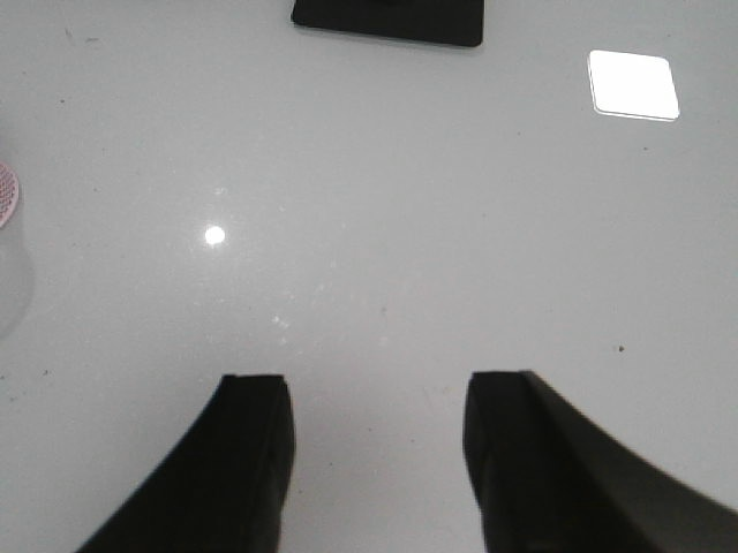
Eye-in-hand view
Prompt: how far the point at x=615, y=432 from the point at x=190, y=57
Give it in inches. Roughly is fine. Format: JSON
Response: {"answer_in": 16}

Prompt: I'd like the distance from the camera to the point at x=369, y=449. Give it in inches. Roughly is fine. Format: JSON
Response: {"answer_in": 13}

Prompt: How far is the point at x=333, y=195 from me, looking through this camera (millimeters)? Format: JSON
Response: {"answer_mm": 402}

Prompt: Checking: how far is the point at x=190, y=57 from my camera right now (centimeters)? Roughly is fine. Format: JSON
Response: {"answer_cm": 46}

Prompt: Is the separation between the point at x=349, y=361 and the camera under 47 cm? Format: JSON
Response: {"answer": true}

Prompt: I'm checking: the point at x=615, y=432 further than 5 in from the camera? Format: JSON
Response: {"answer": true}

